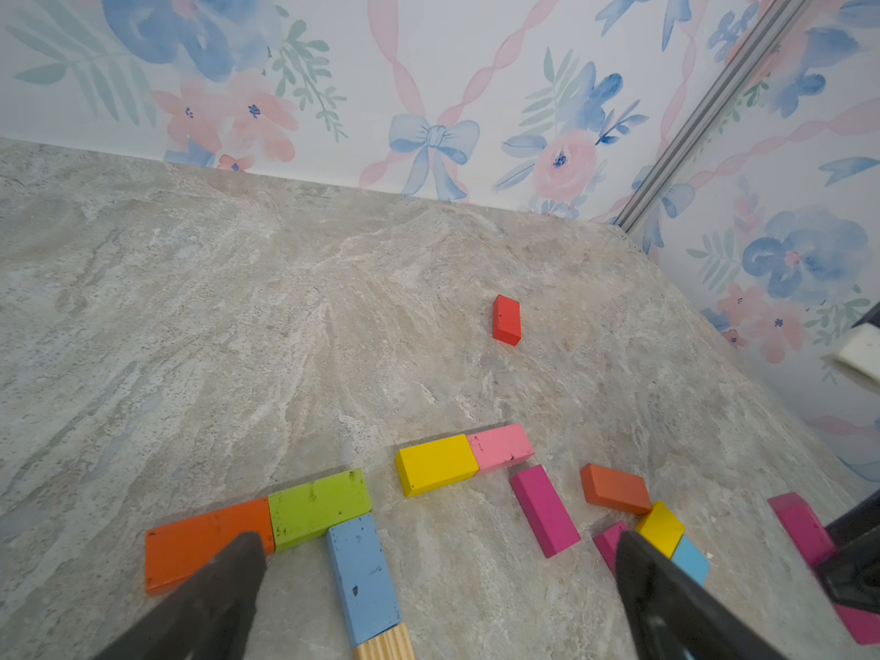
Quick one: is the orange block at (182, 544) leftward of the tool tip? (yes/no)
yes
Tell me how much farther the gripper must advance to line up with the orange block at (182, 544).
approx. 6.5 cm
In the wrist view, how should the gripper be shifted to sit in line with the blue block at (366, 592)?
left: 4.2 cm, down: 12.8 cm
